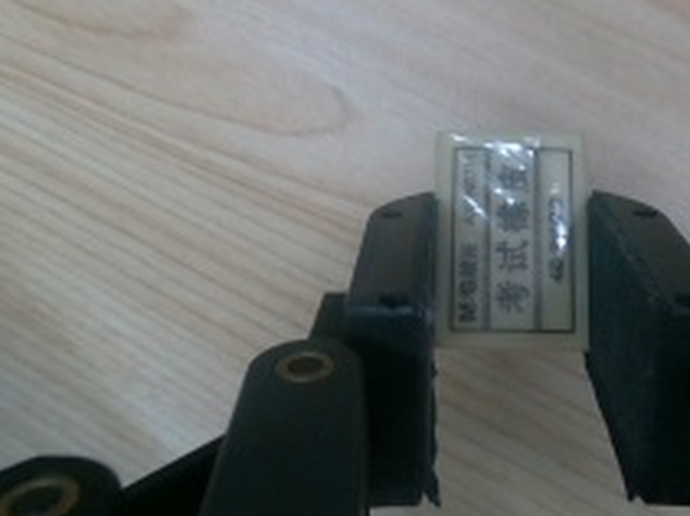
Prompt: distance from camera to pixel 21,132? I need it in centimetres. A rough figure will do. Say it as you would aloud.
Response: Fifteen centimetres

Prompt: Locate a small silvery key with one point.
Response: Not in the image

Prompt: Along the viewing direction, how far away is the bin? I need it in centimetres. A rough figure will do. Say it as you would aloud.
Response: Can't see any bin

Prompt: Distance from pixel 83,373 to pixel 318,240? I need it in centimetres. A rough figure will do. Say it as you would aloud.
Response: Five centimetres

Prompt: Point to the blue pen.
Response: Blue pen not found

